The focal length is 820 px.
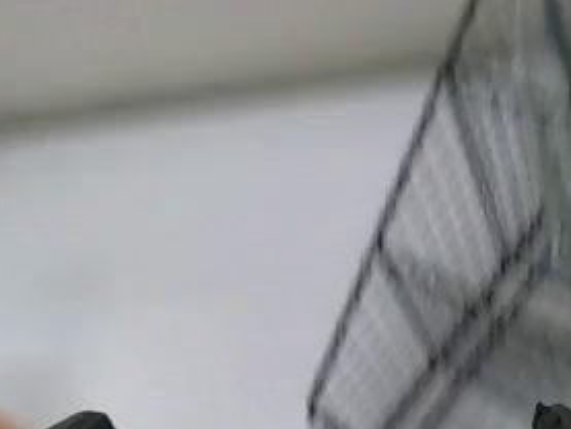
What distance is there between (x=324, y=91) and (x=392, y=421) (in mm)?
298

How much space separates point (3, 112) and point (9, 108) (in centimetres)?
1.3

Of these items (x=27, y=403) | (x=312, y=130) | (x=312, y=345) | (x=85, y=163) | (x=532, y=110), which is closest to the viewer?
(x=532, y=110)

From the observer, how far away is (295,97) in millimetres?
682

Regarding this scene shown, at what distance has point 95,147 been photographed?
2.452ft

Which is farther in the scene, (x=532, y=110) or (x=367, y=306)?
(x=367, y=306)

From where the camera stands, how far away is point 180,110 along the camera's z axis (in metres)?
0.733

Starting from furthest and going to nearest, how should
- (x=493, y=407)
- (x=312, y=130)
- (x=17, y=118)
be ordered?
(x=17, y=118)
(x=312, y=130)
(x=493, y=407)

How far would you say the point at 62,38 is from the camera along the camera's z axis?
732 millimetres

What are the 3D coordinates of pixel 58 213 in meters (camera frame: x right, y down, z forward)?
(-0.192, 0.001, 0.715)

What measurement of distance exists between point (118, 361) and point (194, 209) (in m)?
0.135

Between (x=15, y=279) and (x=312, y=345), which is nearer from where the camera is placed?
(x=312, y=345)

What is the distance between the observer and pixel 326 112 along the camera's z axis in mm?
657

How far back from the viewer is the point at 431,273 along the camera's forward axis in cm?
52.6

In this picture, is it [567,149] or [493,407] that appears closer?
[567,149]

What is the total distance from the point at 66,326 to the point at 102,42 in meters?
0.249

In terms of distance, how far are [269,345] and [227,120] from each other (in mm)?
228

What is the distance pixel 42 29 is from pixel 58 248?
0.190 m

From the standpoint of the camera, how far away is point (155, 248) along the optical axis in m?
0.642

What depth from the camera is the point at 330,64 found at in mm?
685

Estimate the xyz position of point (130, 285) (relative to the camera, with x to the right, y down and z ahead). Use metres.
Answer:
(-0.117, 0.055, 0.629)

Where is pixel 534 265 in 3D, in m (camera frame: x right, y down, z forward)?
(0.155, 0.031, 0.499)

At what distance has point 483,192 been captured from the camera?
543 millimetres
